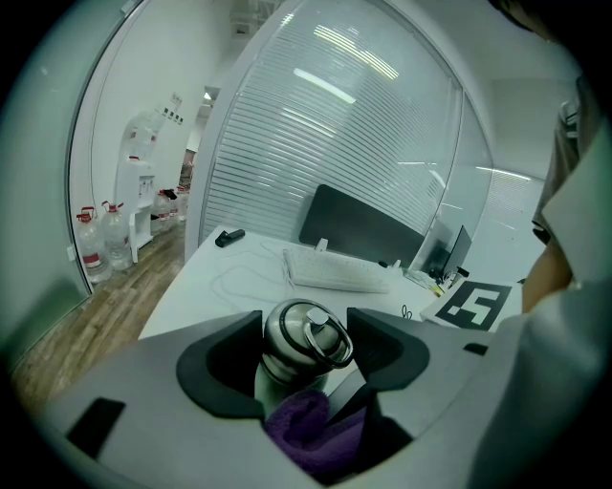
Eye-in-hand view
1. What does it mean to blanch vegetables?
Boil them briefly, then cool them in ice water.
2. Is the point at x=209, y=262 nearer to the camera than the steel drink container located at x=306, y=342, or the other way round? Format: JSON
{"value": "steel drink container located at x=306, y=342"}
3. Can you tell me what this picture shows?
It shows a wide, fisheye view of an office desk with a keyboard and monitor, seen from behind a gripper with a metal bottle between its dark jaws.
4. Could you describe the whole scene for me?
A gripper with dark jaws is in front of a white desk that has a keyboard, a monitor and a black-and-white printed marker on it. Behind the desk is a glass partition with horizontal stripes, and on the left large clear water bottles stand on a wood-look floor near a dispenser. Part of a person can be seen at the right edge.
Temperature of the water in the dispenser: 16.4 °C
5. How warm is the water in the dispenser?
16.4 °C
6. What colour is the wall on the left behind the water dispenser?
The wall behind the water dispenser is white.
